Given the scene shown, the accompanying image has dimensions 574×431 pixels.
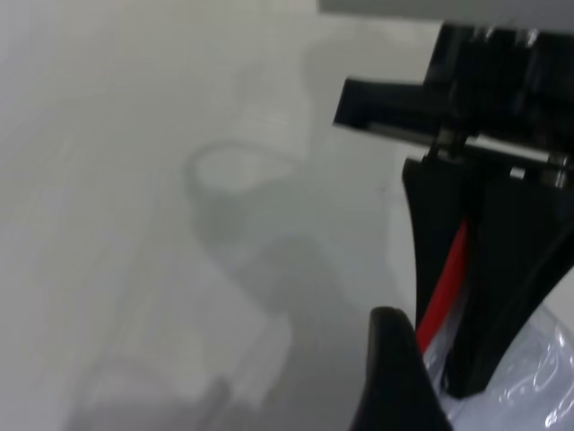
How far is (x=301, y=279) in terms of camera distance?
32.9 cm

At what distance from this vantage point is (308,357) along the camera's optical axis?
1.030 ft

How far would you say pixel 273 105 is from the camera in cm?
37.3

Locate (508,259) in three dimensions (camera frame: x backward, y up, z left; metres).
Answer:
(-0.148, -0.010, -0.058)

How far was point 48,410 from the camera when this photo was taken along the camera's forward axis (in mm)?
281

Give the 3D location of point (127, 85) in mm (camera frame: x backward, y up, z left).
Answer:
(-359, 89, 107)

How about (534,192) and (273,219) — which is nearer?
(534,192)

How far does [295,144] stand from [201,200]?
0.243 feet

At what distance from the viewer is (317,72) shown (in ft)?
1.265

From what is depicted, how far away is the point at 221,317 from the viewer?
31.4cm

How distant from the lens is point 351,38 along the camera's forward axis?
1.303 feet

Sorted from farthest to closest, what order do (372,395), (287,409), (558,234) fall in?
(287,409) → (558,234) → (372,395)

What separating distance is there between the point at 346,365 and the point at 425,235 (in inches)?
6.62

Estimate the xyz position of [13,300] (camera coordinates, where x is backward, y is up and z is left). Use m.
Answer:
(-0.297, -0.042, 0.150)

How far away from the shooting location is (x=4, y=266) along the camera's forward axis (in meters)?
0.303

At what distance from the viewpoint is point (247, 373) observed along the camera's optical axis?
0.306 metres

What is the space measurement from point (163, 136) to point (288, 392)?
0.175 meters

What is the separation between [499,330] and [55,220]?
0.839ft

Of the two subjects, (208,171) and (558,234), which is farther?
(208,171)

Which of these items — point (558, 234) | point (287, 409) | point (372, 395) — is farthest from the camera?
point (287, 409)

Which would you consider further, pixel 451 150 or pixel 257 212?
pixel 257 212

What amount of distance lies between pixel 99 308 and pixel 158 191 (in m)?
0.077

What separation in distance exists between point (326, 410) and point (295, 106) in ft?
0.645
